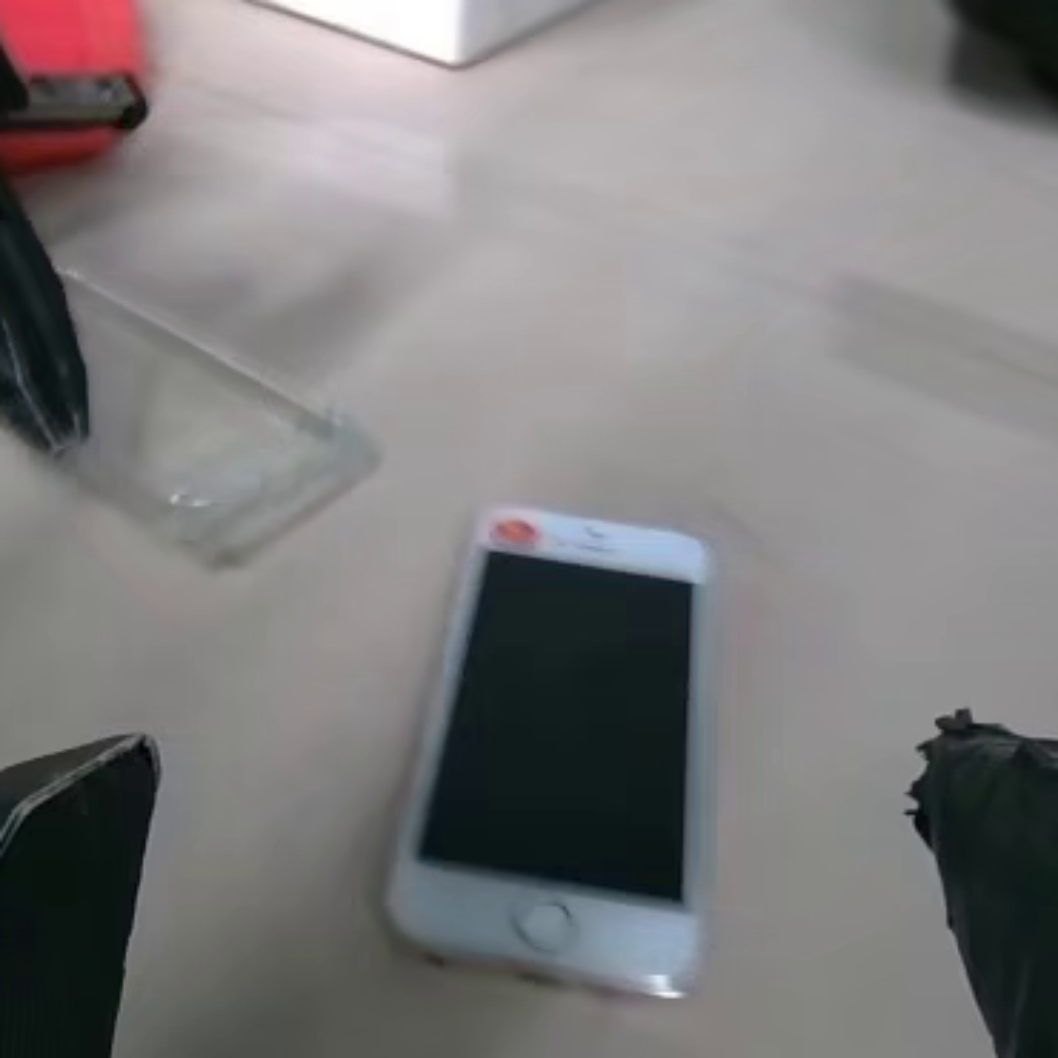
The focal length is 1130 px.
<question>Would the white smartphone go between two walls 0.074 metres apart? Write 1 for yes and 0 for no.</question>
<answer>1</answer>
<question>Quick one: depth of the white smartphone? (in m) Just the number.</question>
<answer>0.205</answer>
